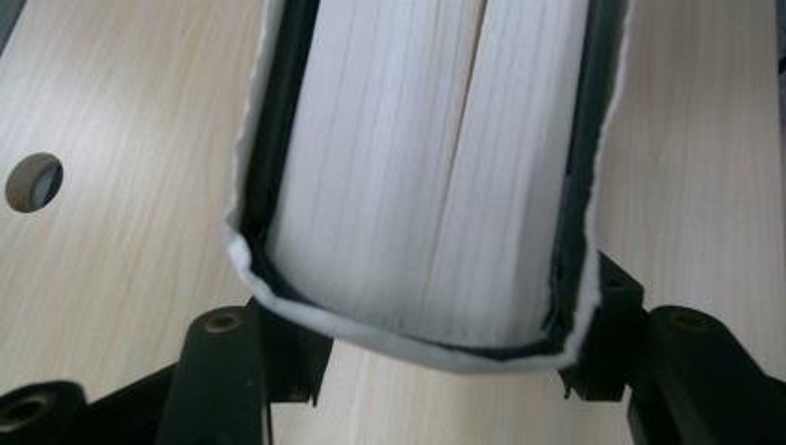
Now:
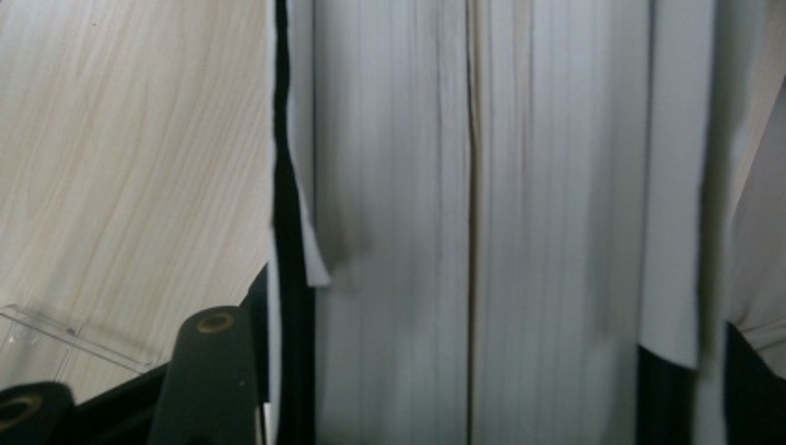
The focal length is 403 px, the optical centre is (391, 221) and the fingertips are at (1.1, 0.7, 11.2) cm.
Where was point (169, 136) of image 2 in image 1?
[201, 288]
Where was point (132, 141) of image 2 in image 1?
[167, 299]
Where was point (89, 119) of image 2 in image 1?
[128, 285]
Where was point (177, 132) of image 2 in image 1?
[208, 283]
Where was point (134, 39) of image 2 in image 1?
[166, 206]
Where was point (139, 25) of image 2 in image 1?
[171, 193]
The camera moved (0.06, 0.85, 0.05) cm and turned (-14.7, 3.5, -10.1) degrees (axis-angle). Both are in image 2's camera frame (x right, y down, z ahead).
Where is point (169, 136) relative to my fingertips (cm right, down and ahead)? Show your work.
In image 1: (201, 288)
Lens distortion: small, but the parallax is too slight for a reliable depth
Estimated depth ≈ 26.0 cm
Right of the camera = (x - centre x) · depth / focal length = (169 - 391) · 26.0 / 403 = -14.3 cm
Down from the camera = (y - centre y) · depth / focal length = (136 - 221) · 26.0 / 403 = -5.5 cm
From the fingertips = (right, down, depth) - fingertips = (-14.3, -5.5, 26.0) - (1.1, 0.7, 11.2) = (-15.4, -6.2, 14.8) cm
Would the fingertips close on that exact spot? no
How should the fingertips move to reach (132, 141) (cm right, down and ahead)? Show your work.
In image 1: (167, 299)
Lens distortion: small, but the parallax is too slight for a reliable depth
Estimated depth ≈ 26.1 cm
Right of the camera ≈ -17.0 cm
Down from the camera ≈ -5.2 cm
From the fingertips = (right, down, depth) - fingertips = (-17.0, -5.2, 26.1) - (1.1, 0.7, 11.2) = (-18.1, -5.9, 14.9) cm
Would the fingertips close on that exact spot? no
